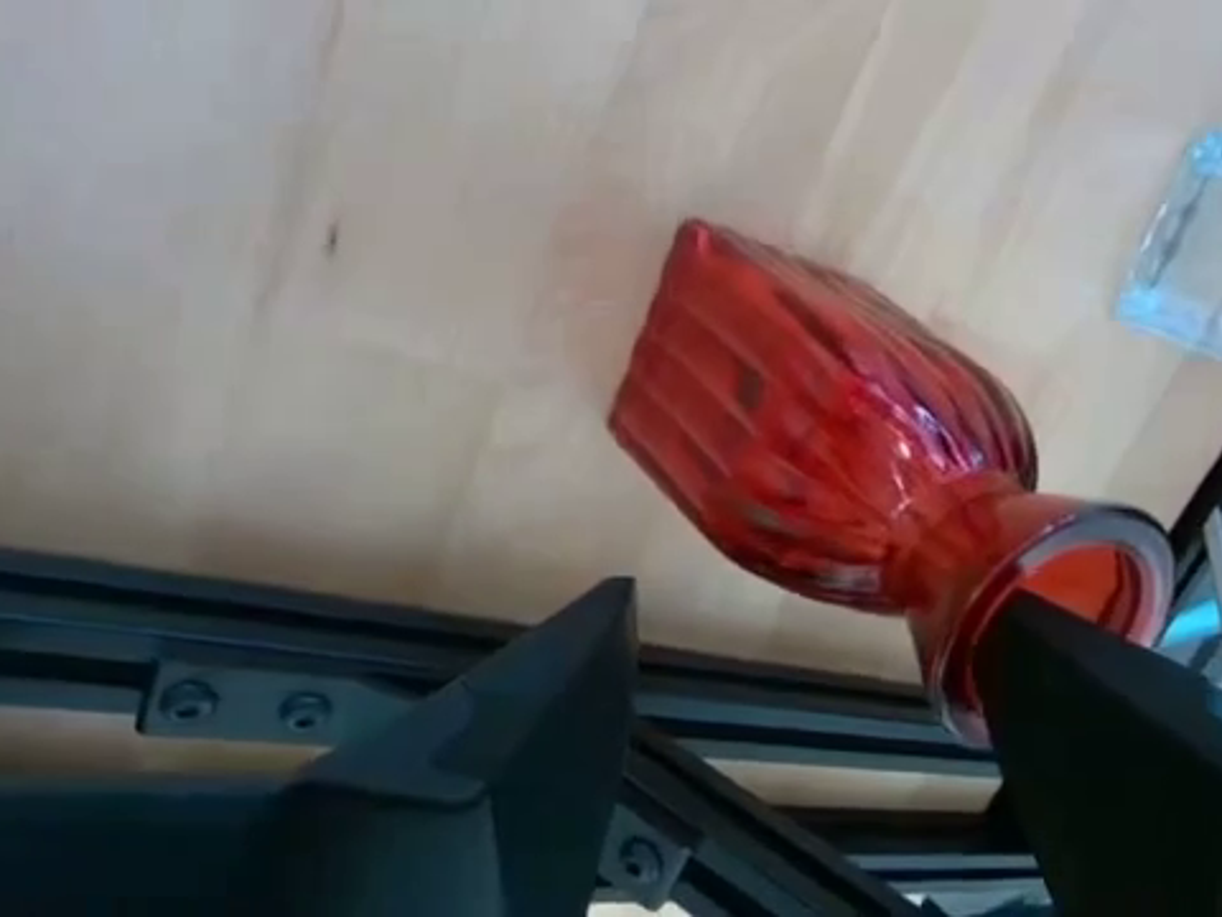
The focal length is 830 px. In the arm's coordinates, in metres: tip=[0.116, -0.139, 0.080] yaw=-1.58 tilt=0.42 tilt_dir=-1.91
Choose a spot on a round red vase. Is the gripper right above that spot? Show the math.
Round red vase: at (828, 436)
Spot straight below the gripper: (738, 533)
Offset right in the image: about 0.012 m
Offset up in the image: about 0.017 m
Image right, in the arm's axes = (cos(yaw), sin(yaw)) = (cos(-1.58), sin(-1.58)) = (-0.009, -1.000)
Image up, in the arm's axes = (-sin(yaw), cos(yaw)) = (1.000, -0.009)
Move = offset right * image right + offset up * image up = 0.012 * (-0.009, -1.000) + 0.017 * (1.000, -0.009) = (0.017, -0.012) m
New position = tip + move = (0.116, -0.139) + (0.017, -0.012) = (0.133, -0.151) m
Distance to move = sqrt(0.017^2 + (-0.012)^2) = 0.021 m
Lined up (within 0.02 m)? 0.021 >= 0.02, so no
